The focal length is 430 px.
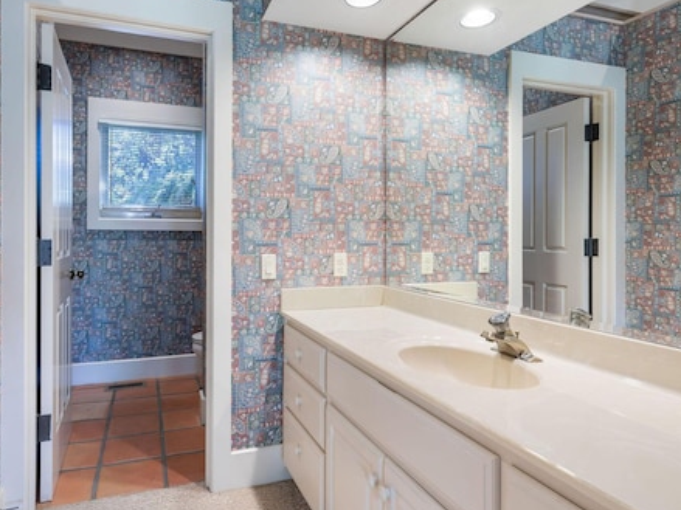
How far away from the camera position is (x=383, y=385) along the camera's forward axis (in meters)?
1.20

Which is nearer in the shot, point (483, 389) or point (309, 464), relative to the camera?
point (483, 389)

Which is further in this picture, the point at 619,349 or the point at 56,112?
the point at 56,112

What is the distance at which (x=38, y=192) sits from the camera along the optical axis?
1.69m

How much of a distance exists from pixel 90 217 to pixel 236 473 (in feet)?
7.04

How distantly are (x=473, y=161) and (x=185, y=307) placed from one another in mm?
2548

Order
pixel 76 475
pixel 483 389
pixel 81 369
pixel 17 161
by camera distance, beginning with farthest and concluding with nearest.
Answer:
pixel 81 369, pixel 76 475, pixel 17 161, pixel 483 389

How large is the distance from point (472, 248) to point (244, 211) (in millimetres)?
984

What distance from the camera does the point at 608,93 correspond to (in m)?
1.24

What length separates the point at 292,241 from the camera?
6.63ft

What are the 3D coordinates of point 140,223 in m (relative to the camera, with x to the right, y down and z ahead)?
(-1.54, -0.24, 3.16)

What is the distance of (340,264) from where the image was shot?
2118 millimetres

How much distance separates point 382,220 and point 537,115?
2.89 ft

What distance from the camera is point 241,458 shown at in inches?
78.3

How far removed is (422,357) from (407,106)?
122 centimetres

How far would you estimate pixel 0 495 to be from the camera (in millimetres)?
1583

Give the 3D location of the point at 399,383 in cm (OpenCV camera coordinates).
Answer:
(13, 31, 108)

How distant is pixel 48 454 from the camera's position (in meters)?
1.76

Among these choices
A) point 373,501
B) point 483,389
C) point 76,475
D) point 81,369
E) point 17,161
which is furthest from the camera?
point 81,369

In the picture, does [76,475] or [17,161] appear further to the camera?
[76,475]

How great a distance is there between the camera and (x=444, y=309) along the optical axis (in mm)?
1823

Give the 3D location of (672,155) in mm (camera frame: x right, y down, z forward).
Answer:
(781, -240, 1126)

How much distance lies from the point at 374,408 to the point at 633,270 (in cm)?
77
